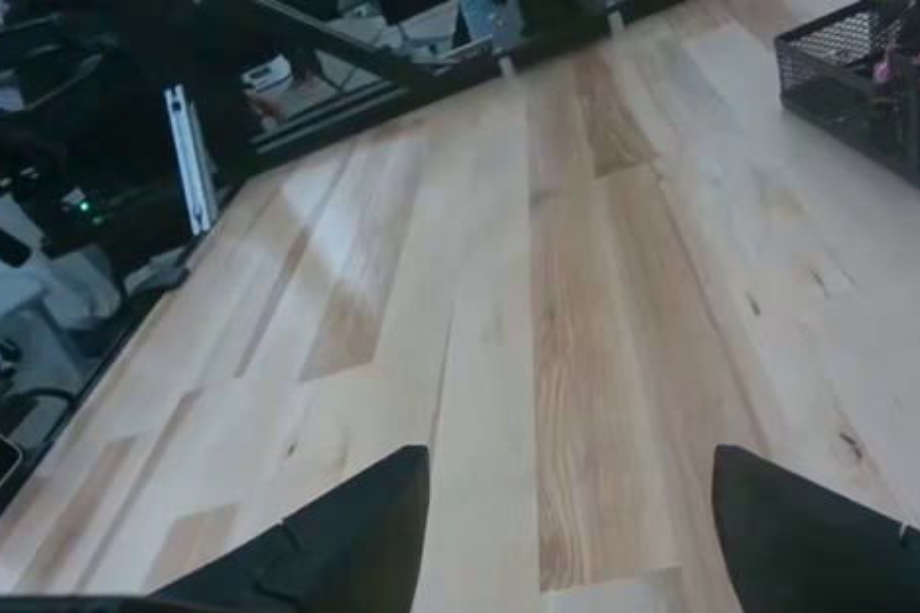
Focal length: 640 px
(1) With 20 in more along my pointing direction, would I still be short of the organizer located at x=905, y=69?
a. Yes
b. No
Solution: b.
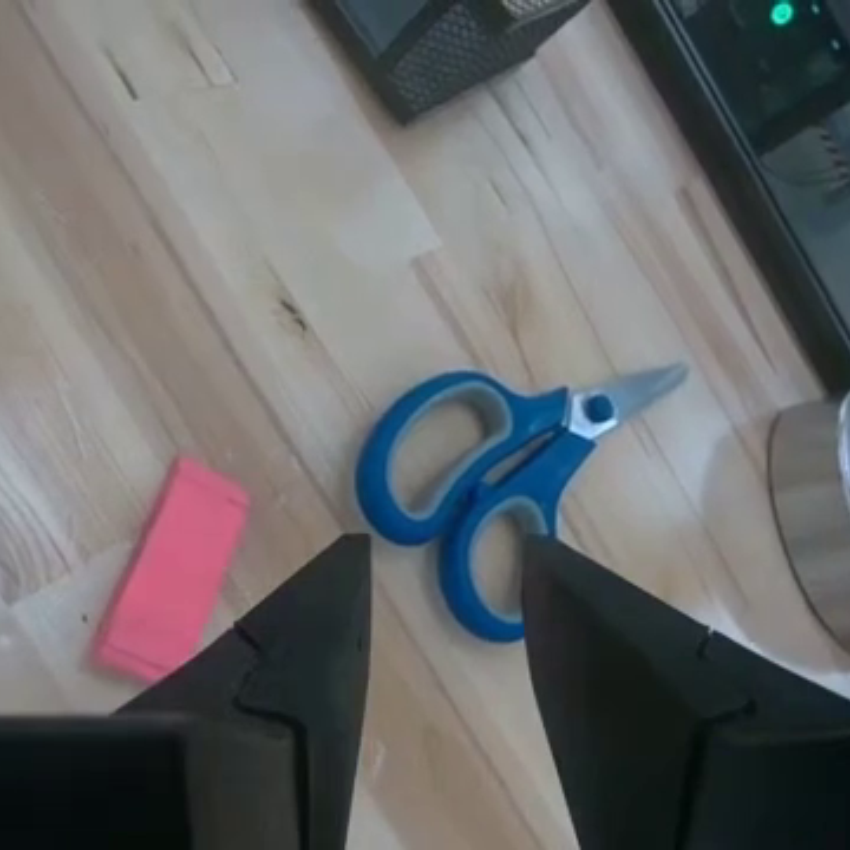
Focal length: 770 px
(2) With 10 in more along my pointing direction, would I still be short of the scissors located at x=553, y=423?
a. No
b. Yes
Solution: a.
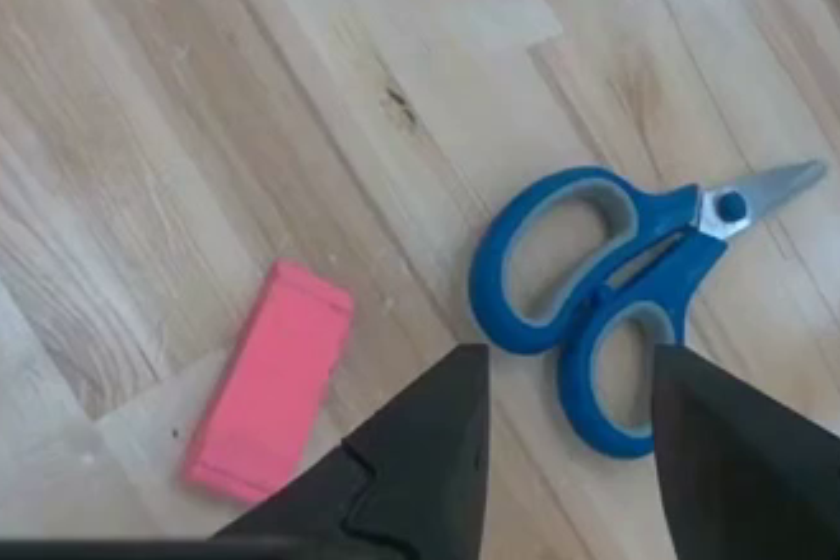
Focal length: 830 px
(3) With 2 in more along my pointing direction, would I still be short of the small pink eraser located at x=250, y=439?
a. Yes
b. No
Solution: b.
